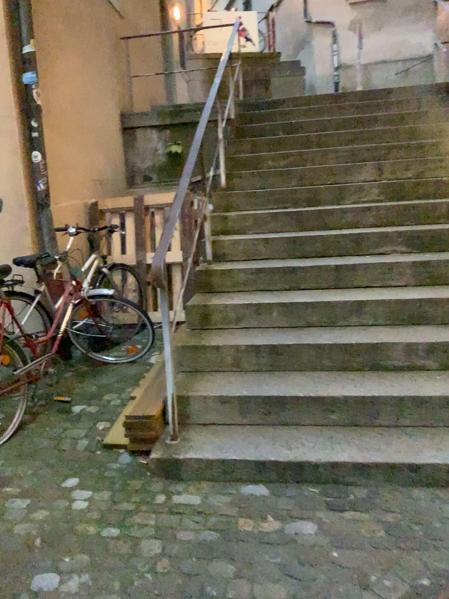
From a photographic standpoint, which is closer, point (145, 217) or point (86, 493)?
point (86, 493)

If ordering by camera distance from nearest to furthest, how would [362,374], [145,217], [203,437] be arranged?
[203,437], [362,374], [145,217]

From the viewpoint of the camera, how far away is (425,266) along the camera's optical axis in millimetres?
3205

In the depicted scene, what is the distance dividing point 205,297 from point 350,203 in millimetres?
1436

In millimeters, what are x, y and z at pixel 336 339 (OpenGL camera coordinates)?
(636, -260, -2783)

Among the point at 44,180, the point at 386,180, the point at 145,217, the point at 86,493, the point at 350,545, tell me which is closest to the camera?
the point at 350,545

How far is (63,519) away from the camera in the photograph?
6.69 feet

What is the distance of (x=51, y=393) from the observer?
10.4 ft

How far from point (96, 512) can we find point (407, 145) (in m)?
4.11

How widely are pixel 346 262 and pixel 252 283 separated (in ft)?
2.12

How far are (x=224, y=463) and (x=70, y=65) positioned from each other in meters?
3.61

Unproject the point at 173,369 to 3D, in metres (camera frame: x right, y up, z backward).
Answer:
(-0.28, -0.43, -2.79)

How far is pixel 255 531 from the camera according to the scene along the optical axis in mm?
1913

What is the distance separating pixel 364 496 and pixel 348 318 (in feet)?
3.65

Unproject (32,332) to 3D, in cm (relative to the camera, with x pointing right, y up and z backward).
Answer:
(-131, -27, -340)

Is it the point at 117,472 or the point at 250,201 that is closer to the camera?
the point at 117,472

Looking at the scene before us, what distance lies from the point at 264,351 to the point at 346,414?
599 mm

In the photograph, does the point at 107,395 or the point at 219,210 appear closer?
the point at 107,395

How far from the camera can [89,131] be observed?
4617 mm

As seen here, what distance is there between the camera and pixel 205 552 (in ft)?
5.96

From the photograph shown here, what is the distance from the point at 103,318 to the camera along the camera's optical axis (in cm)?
354

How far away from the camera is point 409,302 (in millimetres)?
2961

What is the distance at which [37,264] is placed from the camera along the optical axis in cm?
367
